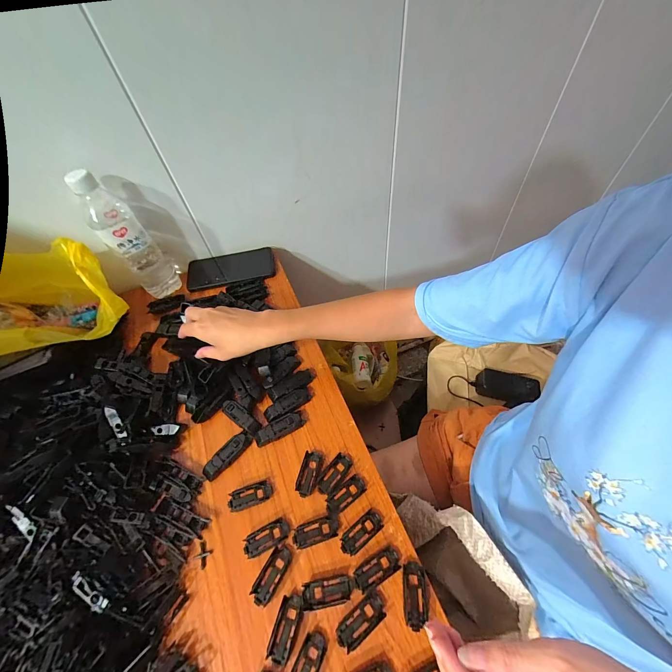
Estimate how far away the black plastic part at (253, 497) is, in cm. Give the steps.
Opposite edges: (227, 504), (273, 487)
True span ≈ 5.7 cm
Span in pixels = sqrt((273 - 227)^2 + (504 - 487)^2) = 49 px
Focal length ≈ 290 px
Depth = focal length * true span / span in pixels = 290 * 5.7 / 49 = 33.7 cm
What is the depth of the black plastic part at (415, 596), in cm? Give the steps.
Opposite edges: (414, 560), (416, 632)
True span ≈ 7.0 cm
Span in pixels = sqrt((416 - 414)^2 + (632 - 560)^2) = 72 px
Depth = focal length * true span / span in pixels = 290 * 7.0 / 72 = 28.2 cm
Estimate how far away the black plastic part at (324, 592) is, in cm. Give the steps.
Opposite edges: (302, 598), (354, 586)
True span ≈ 5.3 cm
Span in pixels = sqrt((354 - 302)^2 + (598 - 586)^2) = 53 px
Depth = focal length * true span / span in pixels = 290 * 5.3 / 53 = 29.0 cm
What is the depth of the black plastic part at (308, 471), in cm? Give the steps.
Opposite edges: (316, 450), (302, 497)
True span ≈ 5.9 cm
Span in pixels = sqrt((316 - 302)^2 + (497 - 450)^2) = 49 px
Depth = focal length * true span / span in pixels = 290 * 5.9 / 49 = 34.9 cm
